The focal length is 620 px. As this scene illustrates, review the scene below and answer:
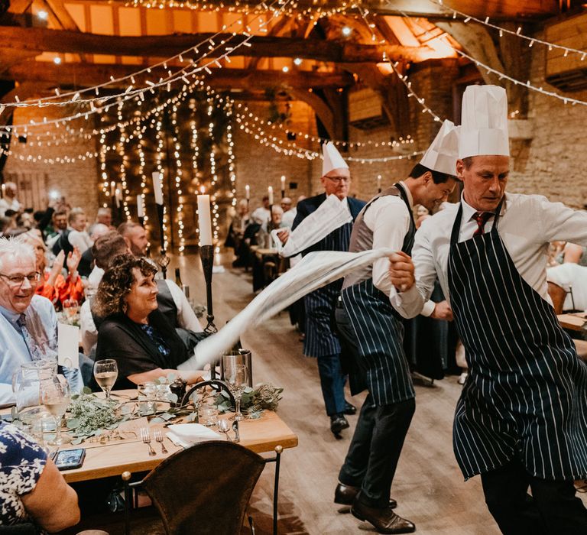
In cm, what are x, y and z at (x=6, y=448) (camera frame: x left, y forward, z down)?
(71, 153, 44)

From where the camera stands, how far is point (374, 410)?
2.84 meters

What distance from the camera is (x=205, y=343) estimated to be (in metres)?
1.55

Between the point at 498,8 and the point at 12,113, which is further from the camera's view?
the point at 12,113

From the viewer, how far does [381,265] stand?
7.70 feet

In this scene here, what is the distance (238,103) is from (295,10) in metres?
8.23

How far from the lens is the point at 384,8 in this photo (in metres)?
7.49

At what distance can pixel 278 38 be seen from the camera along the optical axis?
34.0ft

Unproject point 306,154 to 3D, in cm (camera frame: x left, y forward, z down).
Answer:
(-35, 1609, -292)

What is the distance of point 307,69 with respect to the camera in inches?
549

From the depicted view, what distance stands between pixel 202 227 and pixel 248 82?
10884 mm

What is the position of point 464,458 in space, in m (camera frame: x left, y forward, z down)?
(-0.54, 1.97, 0.61)

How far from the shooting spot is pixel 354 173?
1377 cm

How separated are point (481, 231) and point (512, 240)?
3.9 inches

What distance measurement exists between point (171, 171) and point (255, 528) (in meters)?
12.9

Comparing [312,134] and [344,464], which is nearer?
[344,464]

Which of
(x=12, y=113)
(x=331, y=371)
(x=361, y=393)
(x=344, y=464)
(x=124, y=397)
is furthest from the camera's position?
(x=12, y=113)

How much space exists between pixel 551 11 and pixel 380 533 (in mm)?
6999

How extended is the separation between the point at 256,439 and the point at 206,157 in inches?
536

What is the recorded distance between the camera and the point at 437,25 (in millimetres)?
7734

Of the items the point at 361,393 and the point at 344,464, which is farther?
the point at 361,393

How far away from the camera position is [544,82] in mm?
7699

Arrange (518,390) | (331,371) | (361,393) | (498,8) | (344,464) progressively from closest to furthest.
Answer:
(518,390)
(344,464)
(331,371)
(361,393)
(498,8)
